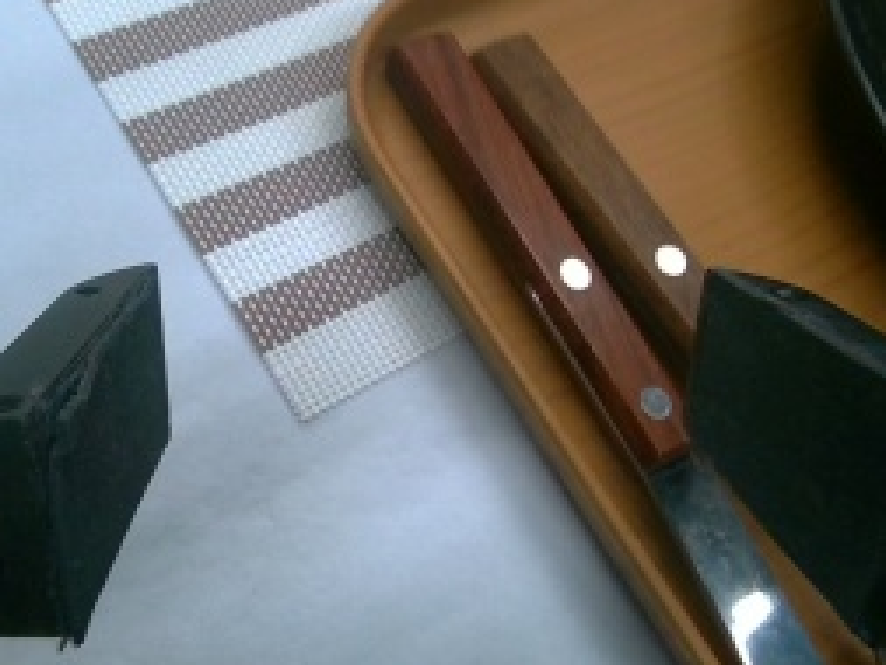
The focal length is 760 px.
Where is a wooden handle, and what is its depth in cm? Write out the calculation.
Pixel: (478, 145)
Opposite edges: (410, 42), (672, 457)
Size in the image = √((672 − 410)² + (457 − 42)²) = 491 px
Actual size ≈ 9.7 cm
Depth = focal length × actual size ÷ size in the image = 760 × 9.7 ÷ 491 = 15.0 cm
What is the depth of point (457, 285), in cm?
14.4
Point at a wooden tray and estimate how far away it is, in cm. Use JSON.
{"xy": [667, 1], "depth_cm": 19.2}
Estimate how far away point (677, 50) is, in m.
0.19
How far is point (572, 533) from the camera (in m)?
0.14
